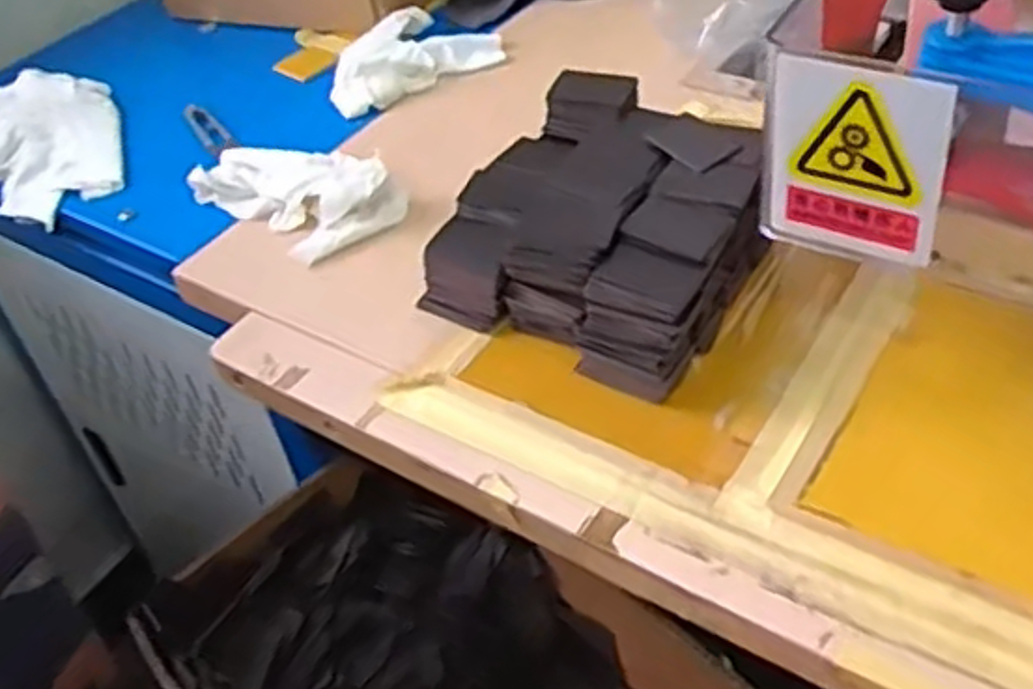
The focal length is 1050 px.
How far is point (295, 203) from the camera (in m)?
0.756
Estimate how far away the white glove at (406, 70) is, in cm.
93.7
